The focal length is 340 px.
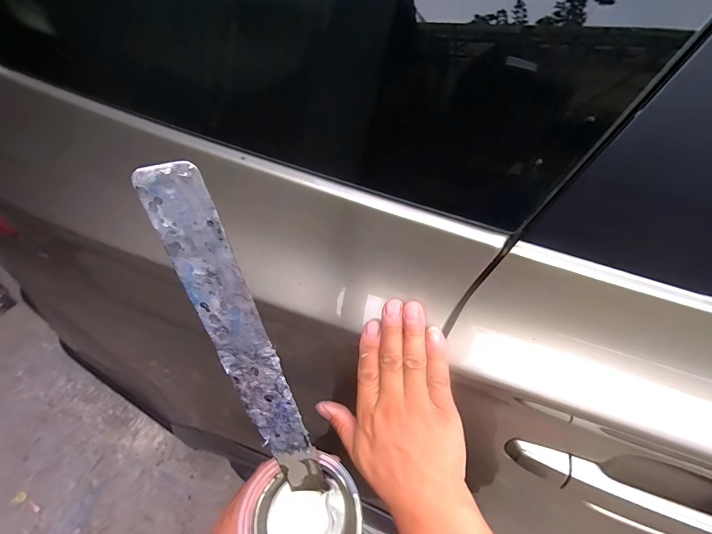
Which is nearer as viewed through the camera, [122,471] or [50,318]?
[50,318]

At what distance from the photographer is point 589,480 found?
0.287 m

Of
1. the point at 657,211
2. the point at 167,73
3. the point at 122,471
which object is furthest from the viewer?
the point at 122,471

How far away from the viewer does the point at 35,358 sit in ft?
4.619

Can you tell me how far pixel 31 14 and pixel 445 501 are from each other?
0.638 metres

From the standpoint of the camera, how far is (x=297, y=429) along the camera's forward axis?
0.244 meters

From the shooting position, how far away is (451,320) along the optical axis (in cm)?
29.1

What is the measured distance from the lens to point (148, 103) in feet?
2.199

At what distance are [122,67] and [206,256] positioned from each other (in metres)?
0.603

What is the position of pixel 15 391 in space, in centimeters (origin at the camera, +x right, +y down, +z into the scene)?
(-135.3, 49.5, 136.4)

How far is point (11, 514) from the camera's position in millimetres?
1143

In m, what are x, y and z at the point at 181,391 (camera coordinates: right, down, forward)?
(-0.337, 0.242, 0.665)

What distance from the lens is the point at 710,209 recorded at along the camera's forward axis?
0.214 m

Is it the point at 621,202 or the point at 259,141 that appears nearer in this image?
the point at 621,202

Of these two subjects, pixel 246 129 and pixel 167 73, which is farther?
pixel 246 129

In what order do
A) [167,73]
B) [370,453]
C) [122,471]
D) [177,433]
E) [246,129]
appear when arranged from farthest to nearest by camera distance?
[122,471] > [246,129] > [177,433] > [167,73] > [370,453]

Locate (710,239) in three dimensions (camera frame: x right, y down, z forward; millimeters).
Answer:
(227, -18, 220)

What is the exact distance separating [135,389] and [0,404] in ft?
3.884

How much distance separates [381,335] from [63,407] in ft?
5.457

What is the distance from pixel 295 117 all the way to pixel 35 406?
151.7 centimetres

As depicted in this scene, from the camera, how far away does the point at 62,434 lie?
1.291m

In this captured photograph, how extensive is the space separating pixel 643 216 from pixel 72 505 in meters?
1.734

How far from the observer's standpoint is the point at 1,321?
1.481 m
